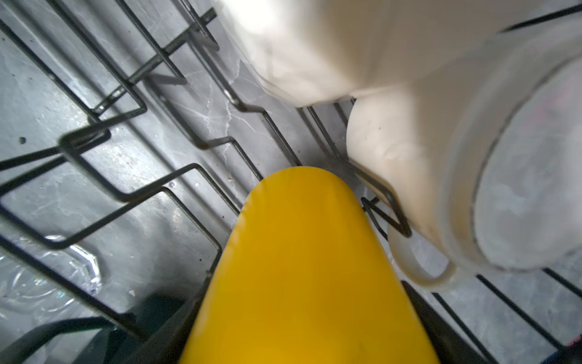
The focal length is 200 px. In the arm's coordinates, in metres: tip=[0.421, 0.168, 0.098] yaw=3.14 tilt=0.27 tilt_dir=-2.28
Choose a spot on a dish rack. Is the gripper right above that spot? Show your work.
Dish rack: pixel (160, 345)
Spot straight below the gripper: (285, 214)
Gap right in the picture: about -0.047 m
Gap up in the picture: about 0.012 m, ignoring height (the point only appears below the landing spot because of the viewpoint)
Picture right, in the arm's axes = (cos(yaw), sin(yaw)) = (cos(3.14), sin(3.14)) = (-1.000, 0.002)
Picture up, in the arm's axes = (-sin(yaw), cos(yaw)) = (-0.002, -1.000)
Move = gap right * picture right + gap up * picture up = -0.047 * (-1.000, 0.002) + 0.012 * (-0.002, -1.000) = (0.047, -0.012) m
Target = tip + move = (0.421, 0.168) + (0.047, -0.012) = (0.468, 0.156) m
Length of the move = sqrt(0.047^2 + (-0.012)^2) = 0.049 m
Lined up (within 0.02 m)? 0.049 >= 0.02, so no
